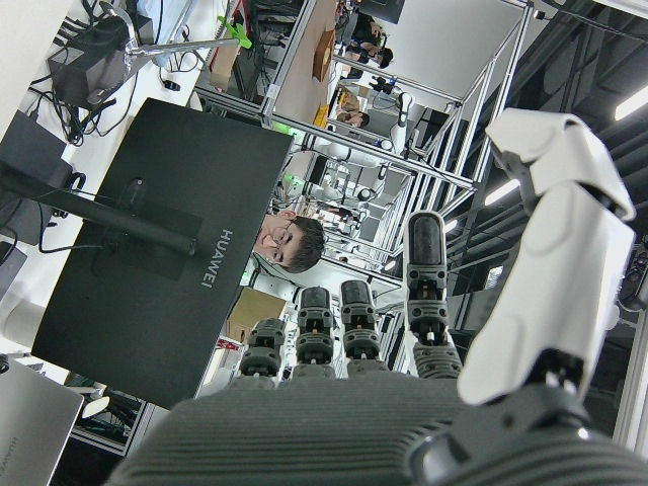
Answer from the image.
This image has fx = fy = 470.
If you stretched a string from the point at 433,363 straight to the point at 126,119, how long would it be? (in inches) 41.7
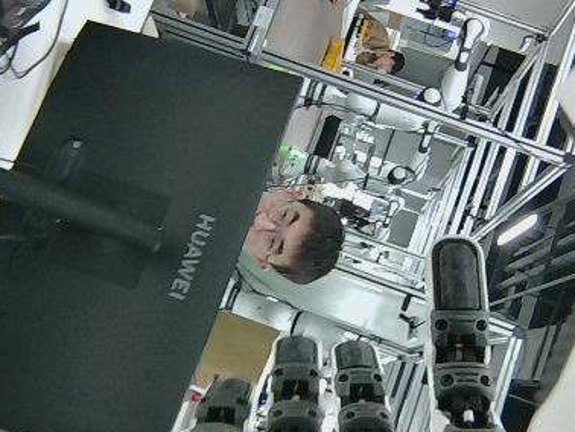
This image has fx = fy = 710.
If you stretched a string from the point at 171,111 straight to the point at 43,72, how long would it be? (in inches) 11.9
